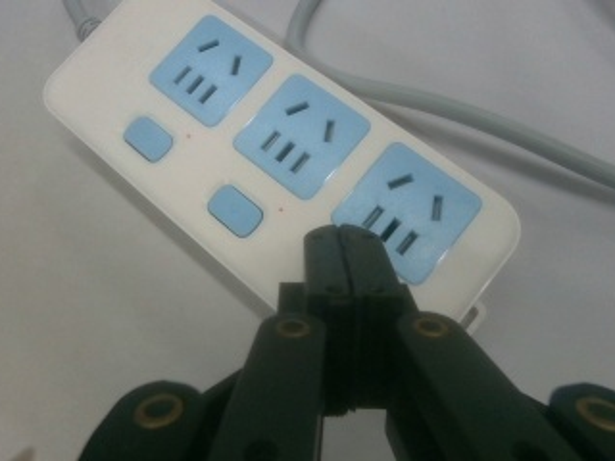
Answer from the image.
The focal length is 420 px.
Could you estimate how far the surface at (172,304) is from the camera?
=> Estimated at 15.9 cm.
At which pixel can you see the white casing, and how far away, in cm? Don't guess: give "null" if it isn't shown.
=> (100,98), 14.9 cm
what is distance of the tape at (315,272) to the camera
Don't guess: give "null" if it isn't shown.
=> null
